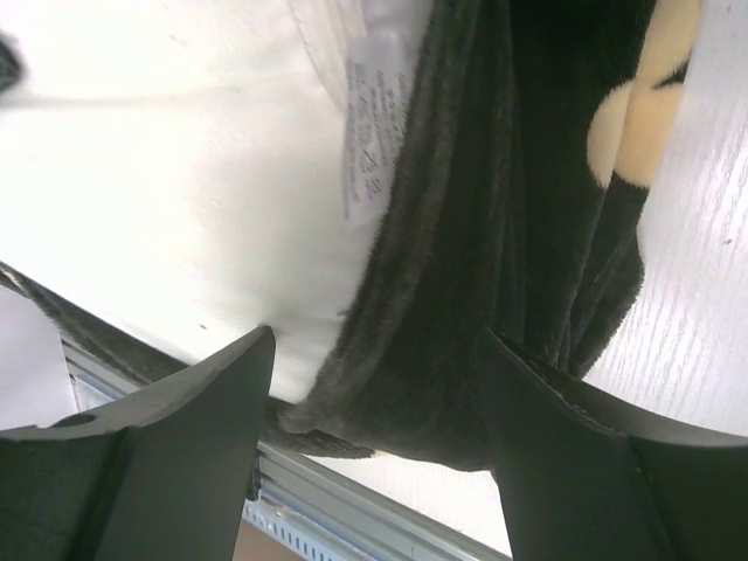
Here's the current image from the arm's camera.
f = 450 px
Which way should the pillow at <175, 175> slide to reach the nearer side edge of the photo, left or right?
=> left
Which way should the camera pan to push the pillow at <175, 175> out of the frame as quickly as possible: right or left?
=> right
